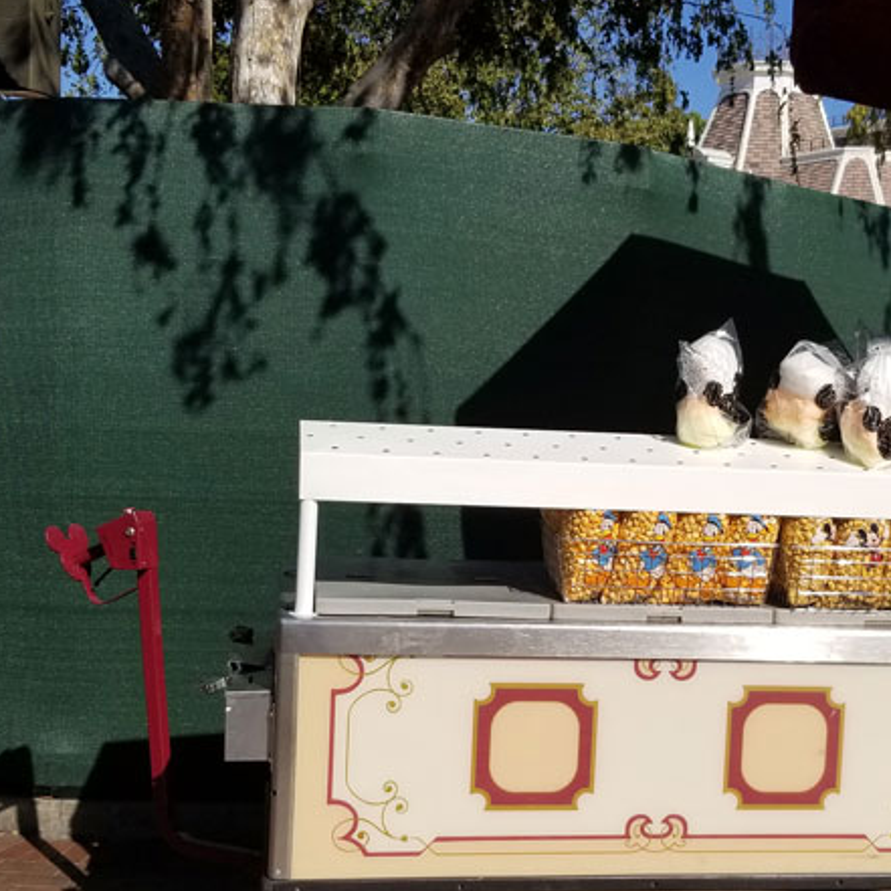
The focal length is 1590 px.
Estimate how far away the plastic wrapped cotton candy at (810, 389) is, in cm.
414.8
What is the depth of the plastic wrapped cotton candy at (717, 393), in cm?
401.6
